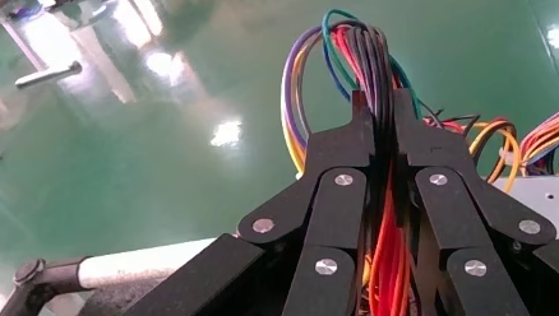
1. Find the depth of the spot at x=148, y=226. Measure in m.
2.26
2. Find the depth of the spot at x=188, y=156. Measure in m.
2.44
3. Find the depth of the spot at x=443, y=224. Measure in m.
0.10
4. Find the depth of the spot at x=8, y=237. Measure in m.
2.60
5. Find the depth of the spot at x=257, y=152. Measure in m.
2.25
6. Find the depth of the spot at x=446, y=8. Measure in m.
2.34
